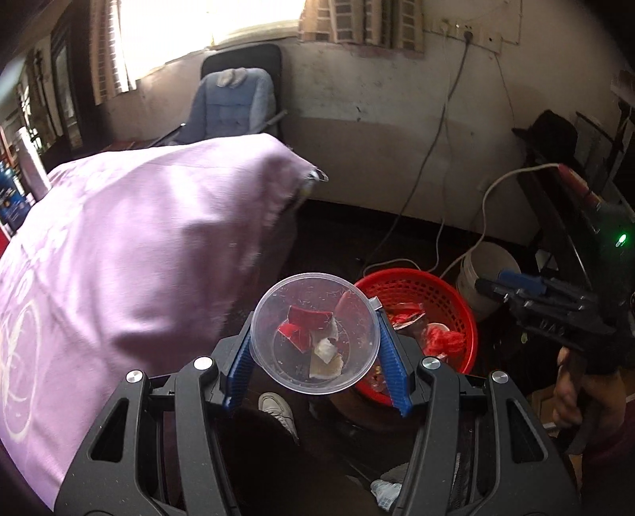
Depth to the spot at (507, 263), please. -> Estimated at 76.4 centimetres.
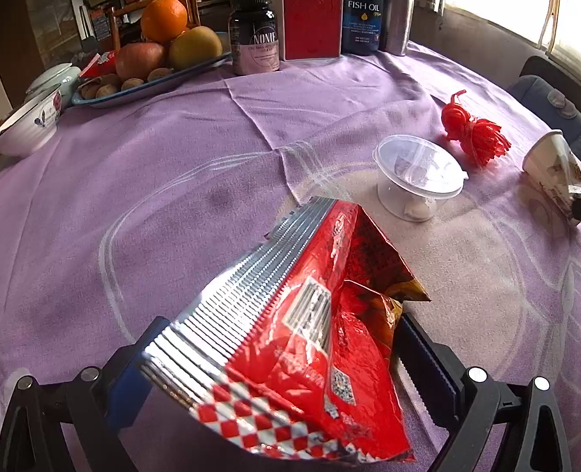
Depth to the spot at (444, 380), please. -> Estimated at 6.5 centimetres.
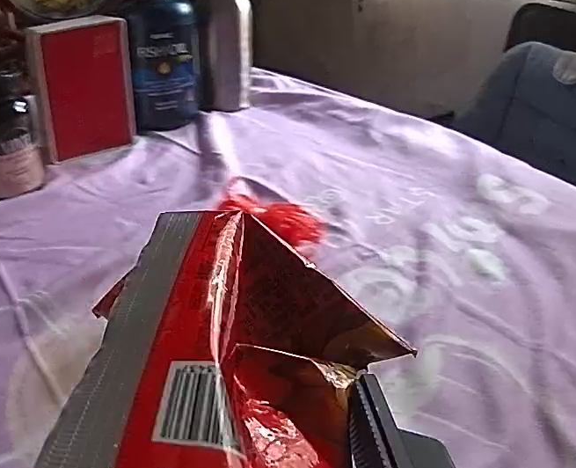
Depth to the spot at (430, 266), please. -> Estimated at 37.6 centimetres.
